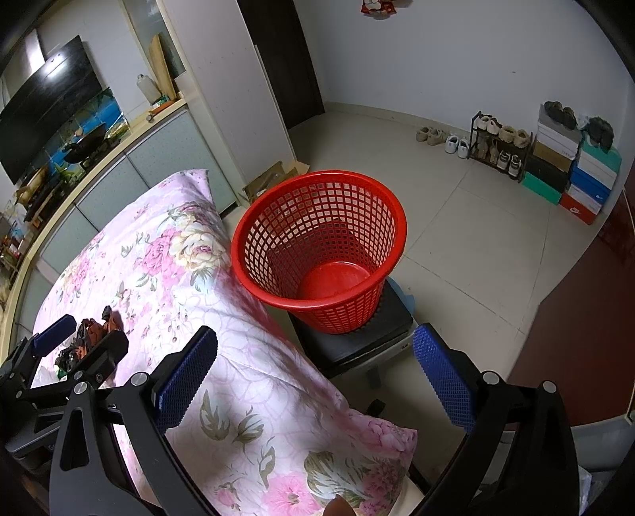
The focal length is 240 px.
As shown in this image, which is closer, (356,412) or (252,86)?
(356,412)

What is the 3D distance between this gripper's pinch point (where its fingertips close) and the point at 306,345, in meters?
0.29

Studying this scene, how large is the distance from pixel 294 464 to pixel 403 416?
2.279ft

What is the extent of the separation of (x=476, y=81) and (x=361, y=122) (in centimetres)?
106.3

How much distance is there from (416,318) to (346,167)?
3.413 feet

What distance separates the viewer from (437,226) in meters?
1.04

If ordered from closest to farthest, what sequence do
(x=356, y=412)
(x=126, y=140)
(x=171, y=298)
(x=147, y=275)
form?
(x=356, y=412), (x=171, y=298), (x=147, y=275), (x=126, y=140)

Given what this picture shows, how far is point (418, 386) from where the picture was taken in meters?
0.69

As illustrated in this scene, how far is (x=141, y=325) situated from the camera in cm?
23.3

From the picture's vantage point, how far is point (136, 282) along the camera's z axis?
0.913 ft

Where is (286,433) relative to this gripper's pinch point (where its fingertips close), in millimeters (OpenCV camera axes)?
(-22, 89, 16)

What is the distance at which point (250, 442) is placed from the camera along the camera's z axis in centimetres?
14.3

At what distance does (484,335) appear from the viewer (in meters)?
0.71

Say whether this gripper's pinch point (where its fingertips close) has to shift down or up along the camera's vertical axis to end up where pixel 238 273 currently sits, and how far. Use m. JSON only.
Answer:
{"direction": "up", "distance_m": 0.023}

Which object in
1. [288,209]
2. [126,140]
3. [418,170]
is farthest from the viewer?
[418,170]

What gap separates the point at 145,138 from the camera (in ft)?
2.82

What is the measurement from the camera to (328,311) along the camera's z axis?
0.26 metres

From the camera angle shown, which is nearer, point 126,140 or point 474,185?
point 126,140

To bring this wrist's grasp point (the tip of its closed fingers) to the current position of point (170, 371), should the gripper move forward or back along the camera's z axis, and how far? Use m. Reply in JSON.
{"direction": "back", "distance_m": 0.060}

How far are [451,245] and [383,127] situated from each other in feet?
4.12

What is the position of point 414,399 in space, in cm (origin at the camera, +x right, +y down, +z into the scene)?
(32.6, 45.8, 66.2)

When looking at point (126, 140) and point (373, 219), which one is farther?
point (126, 140)

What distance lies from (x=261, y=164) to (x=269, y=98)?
13.42 inches

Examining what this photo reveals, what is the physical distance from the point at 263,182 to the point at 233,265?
1.00 metres

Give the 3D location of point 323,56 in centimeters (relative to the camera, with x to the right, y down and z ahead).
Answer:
(7.6, -186.6, 166.5)

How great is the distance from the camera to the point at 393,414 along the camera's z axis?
651 millimetres

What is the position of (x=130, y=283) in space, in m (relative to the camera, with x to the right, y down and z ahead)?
(-0.271, 0.033, 0.282)
